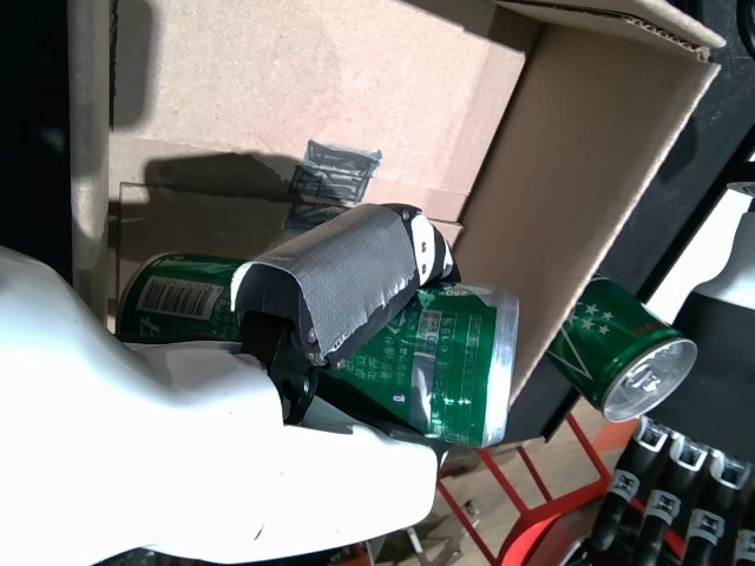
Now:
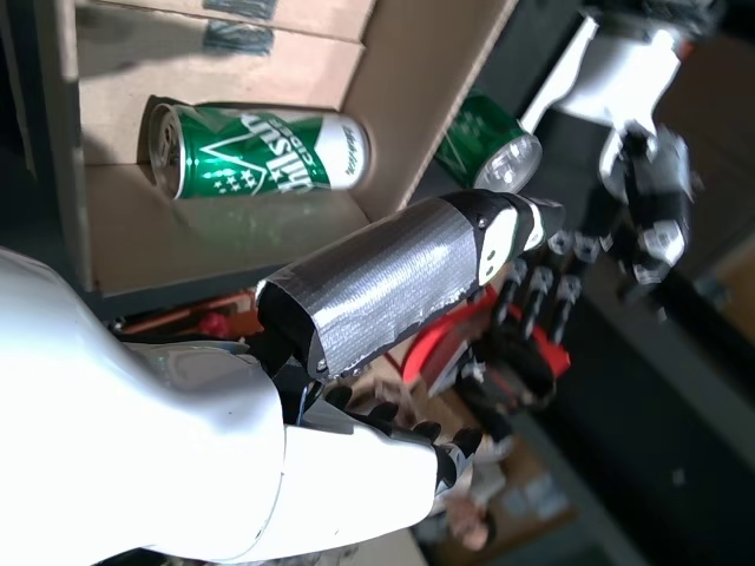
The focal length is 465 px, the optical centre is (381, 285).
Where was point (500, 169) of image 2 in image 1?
[640, 378]
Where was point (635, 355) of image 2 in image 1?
out of view
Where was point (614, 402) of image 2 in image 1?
out of view
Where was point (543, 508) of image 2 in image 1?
out of view
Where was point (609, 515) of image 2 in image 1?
out of view
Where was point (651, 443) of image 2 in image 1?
out of view
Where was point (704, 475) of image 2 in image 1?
out of view
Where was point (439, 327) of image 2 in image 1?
[544, 517]
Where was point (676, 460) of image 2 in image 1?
out of view
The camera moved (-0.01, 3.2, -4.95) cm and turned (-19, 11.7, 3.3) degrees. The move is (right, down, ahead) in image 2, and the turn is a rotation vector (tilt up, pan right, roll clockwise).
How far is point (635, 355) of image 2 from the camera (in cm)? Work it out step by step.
Match in image 1: out of view, so can't triangulate
Depth ≈ 260.0 cm
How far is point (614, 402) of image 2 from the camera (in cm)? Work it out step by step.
Match in image 1: out of view, so can't triangulate
Depth ≈ 277.2 cm
